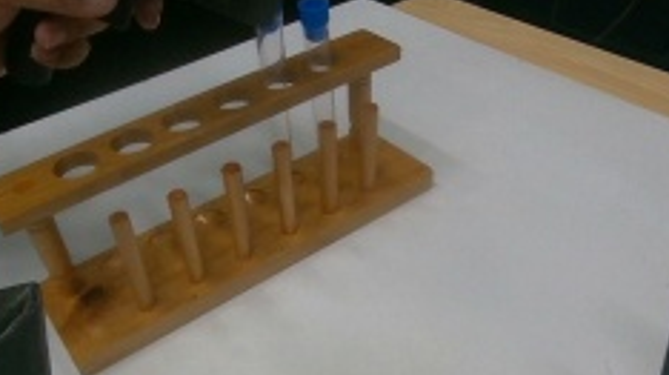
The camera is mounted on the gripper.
Q1. Please work out how wide the wooden rack is.
1: 10.2 cm
2: 6.1 cm
A1. 1

Q2. I'd like the real length of the wooden rack, please.
1: 12.4 cm
2: 21.3 cm
3: 36.4 cm
4: 62.4 cm
A2. 2

Q3. What's the depth to the wooden rack?
1: 16.8 cm
2: 33.2 cm
A3. 2

